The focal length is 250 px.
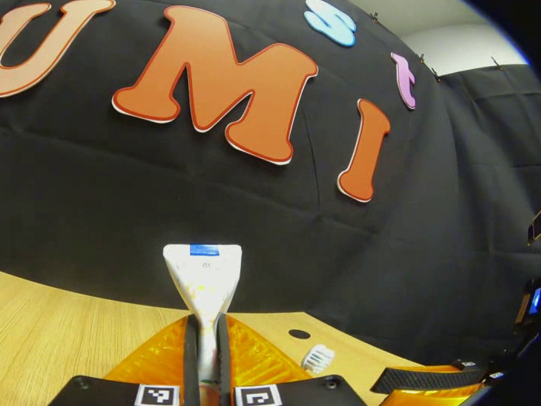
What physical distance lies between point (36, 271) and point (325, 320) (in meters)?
0.782

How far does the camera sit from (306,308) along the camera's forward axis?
63.8 centimetres

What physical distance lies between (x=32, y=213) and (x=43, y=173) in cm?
9.1

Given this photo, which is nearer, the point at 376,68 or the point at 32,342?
the point at 32,342

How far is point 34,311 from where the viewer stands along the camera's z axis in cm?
21.8

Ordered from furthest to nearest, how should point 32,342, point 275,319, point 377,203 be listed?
point 377,203, point 275,319, point 32,342

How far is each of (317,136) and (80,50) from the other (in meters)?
0.548

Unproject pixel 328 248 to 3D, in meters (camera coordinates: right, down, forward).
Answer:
(0.158, 0.131, 0.626)

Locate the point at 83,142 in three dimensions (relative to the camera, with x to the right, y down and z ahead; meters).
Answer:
(-0.310, -0.127, 0.318)

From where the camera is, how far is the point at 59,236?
32.0cm

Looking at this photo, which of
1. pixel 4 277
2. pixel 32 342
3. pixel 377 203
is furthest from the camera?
pixel 377 203

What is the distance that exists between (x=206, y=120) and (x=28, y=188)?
1.207 feet

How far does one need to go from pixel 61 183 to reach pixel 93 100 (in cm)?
17.8

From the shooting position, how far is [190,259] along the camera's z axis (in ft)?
0.402

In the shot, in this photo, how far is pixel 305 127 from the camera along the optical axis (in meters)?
0.540

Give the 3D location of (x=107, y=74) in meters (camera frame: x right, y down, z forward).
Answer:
(-0.267, -0.272, 0.308)

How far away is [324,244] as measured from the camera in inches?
24.24

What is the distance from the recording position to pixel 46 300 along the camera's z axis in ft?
0.879

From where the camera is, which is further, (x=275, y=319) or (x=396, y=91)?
(x=396, y=91)

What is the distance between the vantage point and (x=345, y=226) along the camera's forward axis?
25.34 inches

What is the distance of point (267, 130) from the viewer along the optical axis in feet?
1.610

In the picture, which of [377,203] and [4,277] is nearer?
[4,277]

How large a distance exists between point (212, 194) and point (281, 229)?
0.588 feet
